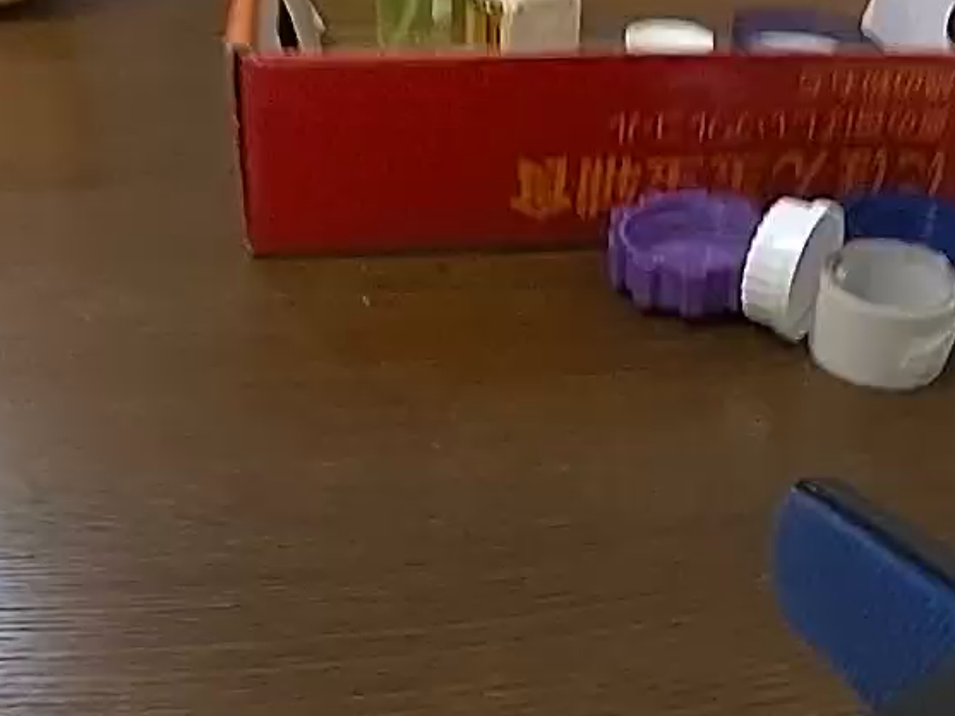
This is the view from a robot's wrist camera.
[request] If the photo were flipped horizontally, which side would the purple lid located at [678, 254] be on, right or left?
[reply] left
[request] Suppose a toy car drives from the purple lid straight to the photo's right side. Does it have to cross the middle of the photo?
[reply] no
